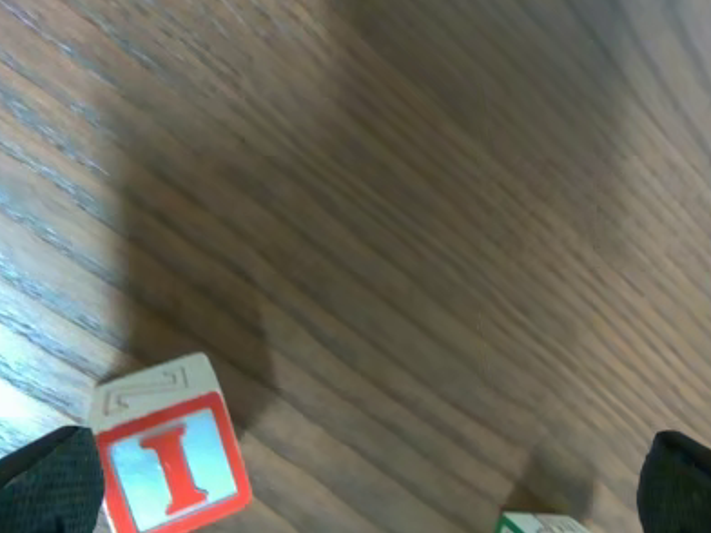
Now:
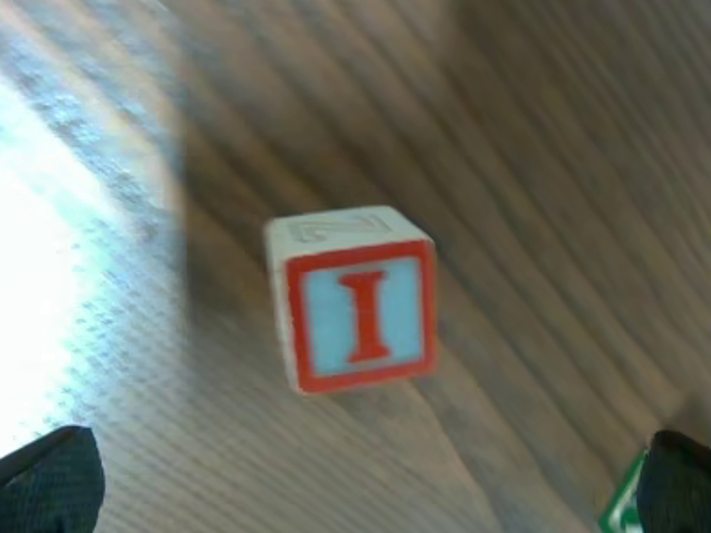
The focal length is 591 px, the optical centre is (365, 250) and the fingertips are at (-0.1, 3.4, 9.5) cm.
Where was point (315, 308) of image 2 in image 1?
[124, 473]
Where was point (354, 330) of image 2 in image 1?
[166, 485]
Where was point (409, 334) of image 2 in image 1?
[219, 476]
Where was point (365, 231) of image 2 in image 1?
[164, 391]
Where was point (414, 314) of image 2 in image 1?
[221, 458]
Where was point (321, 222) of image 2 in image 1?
[133, 384]
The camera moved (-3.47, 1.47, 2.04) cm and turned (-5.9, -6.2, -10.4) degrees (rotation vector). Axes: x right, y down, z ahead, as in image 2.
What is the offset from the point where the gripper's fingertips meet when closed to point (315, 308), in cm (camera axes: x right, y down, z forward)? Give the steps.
Match in image 1: (124, 473)
Lens distortion: small
Without the rotation = (124, 473) rotated by (5.9, 6.2, 10.4) degrees = (173, 361)
Disparity in x = 173 - 315 = -142 px
Pixels from centre = 173 - 365 = -192 px
Depth = (focal length * move right - pixels from centre * move ahead) / disparity = (591 * (-3.47) - (-192) * 2.04) / (-142) = (-2050.77 - (-391.68)) / (-142) = -1659.09 / (-142) = 11.7 cm
Right of the camera = (x - centre x) * depth / focal length = (315 - 365) * 11.7 / 591 = -1.0 cm
Down from the camera = (y - centre y) * depth / focal length = (308 - 250) * 11.7 / 591 = 1.1 cm
From the fingertips = (right, down, depth) - fingertips = (-1.0, 1.1, 11.7) - (-0.1, 3.4, 9.5) = (-0.9, -2.3, 2.2) cm
Between the fingers? no
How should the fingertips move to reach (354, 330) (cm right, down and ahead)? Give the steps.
Match in image 1: (166, 485)
Lens distortion: small
Without the rotation = (166, 485) rotated by (5.9, 6.2, 10.4) degrees = (209, 380)
Disparity in x = 209 - 354 = -145 px
Pixels from centre = 209 - 365 = -156 px
Depth = (focal length * move right - pixels from centre * move ahead) / disparity = (591 * (-3.47) - (-156) * 2.04) / (-145) = (-2050.77 - (-318.24)) / (-145) = -1732.53 / (-145) = 11.9 cm
Right of the camera = (x - centre x) * depth / focal length = (354 - 365) * 11.9 / 591 = -0.2 cm
Down from the camera = (y - centre y) * depth / focal length = (330 - 250) * 11.9 / 591 = 1.6 cm
From the fingertips = (right, down, depth) - fingertips = (-0.2, 1.6, 11.9) - (-0.1, 3.4, 9.5) = (-0.1, -1.8, 2.4) cm
Between the fingers? no
